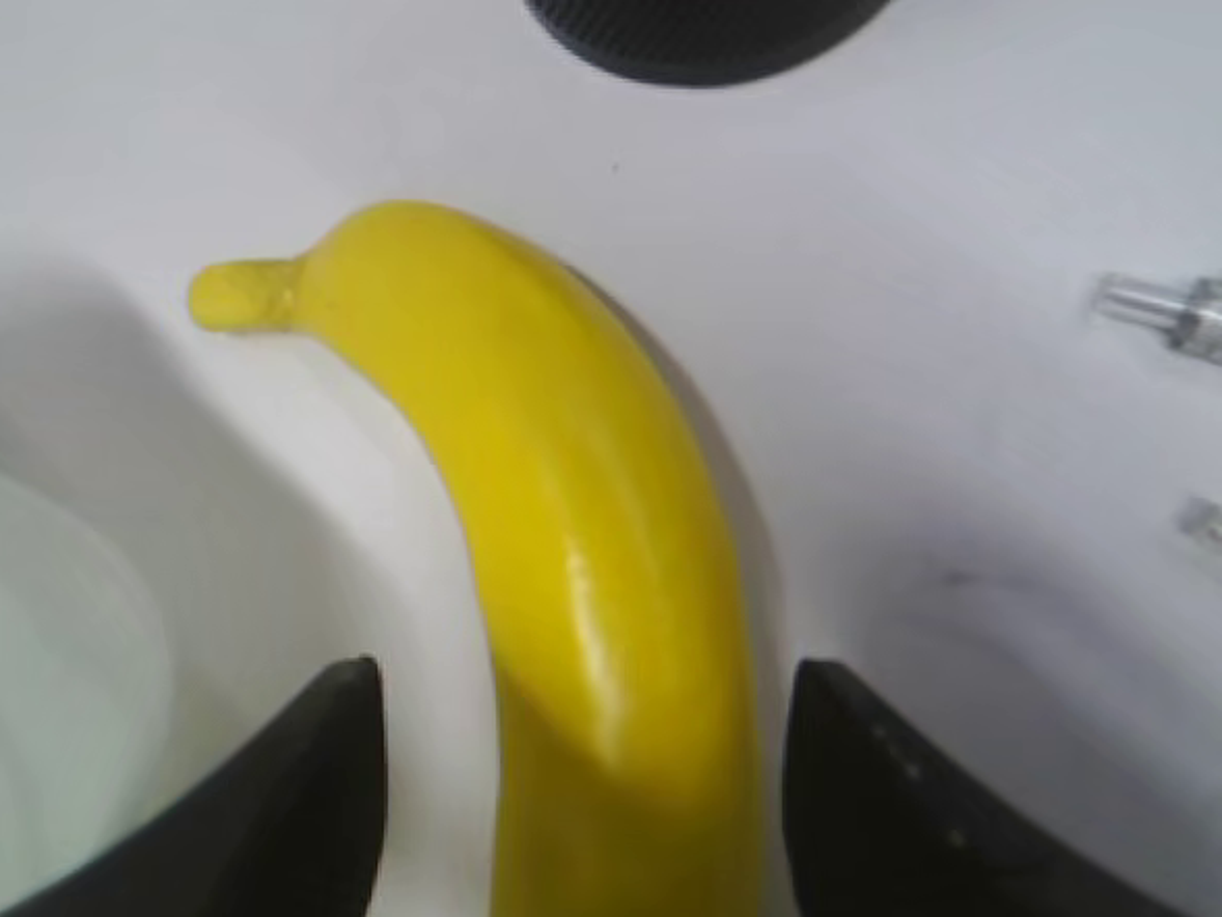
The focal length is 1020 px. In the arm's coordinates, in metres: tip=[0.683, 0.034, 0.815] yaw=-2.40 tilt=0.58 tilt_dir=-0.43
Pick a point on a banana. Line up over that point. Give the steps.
Banana: at (600, 579)
Where the gripper would land: (581, 760)
Error right in the image: about 0.002 m
Error up in the image: about 0.021 m
Image right, in the arm's axes = (cos(yaw), sin(yaw)) = (cos(-2.40), sin(-2.40)) = (-0.737, -0.675)
Image up, in the arm's axes = (-sin(yaw), cos(yaw)) = (0.675, -0.737)
Move = error right * image right + error up * image up = 0.002 * (-0.737, -0.675) + 0.021 * (0.675, -0.737) = (0.013, -0.017) m
Target = tip + move = (0.683, 0.034) + (0.013, -0.017) = (0.696, 0.017) m
Distance to move = sqrt(0.013^2 + (-0.017)^2) = 0.021 m
Lined up to begin with (within 0.02 m)? 0.021 >= 0.02, so no
